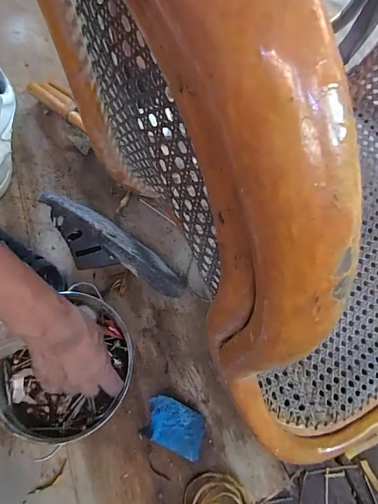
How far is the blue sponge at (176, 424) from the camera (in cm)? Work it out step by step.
Edges: (149, 408), (204, 436)
Real span ~ 7.5 cm
Apparent span = sqrt((204 - 149)**2 + (436 - 408)**2) = 62 px
Focal length ~ 330 px
Distance from the camera = focal length * real span / apparent span = 330 * 7.5 / 62 = 39.9 cm
